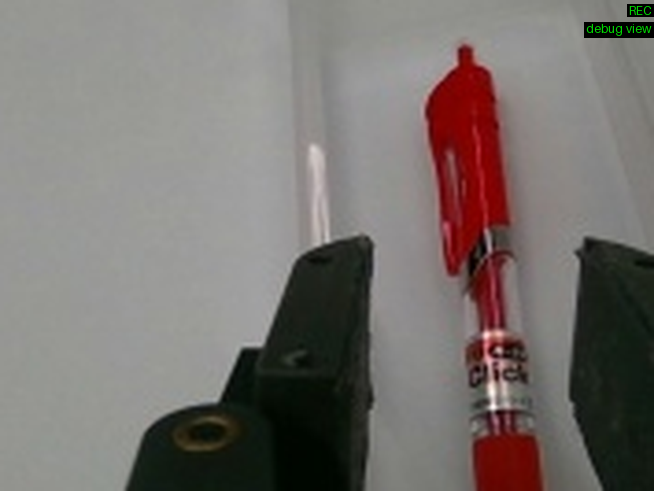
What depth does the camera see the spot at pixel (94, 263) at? It's roughly 19.5 centimeters from the lens.
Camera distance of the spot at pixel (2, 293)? Roughly 19.7 centimeters.
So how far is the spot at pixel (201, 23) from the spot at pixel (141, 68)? ~2.1 centimeters
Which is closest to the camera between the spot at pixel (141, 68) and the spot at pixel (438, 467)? The spot at pixel (438, 467) sits closer.
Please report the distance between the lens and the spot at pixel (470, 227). I'd estimate 16.1 centimeters.
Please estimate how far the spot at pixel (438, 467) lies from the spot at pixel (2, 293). Approximately 11.2 centimeters.
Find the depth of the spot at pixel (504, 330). About 14.8 centimeters from the camera.
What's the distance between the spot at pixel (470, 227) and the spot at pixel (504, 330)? 2.4 centimeters
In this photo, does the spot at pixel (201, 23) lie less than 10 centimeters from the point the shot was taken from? no
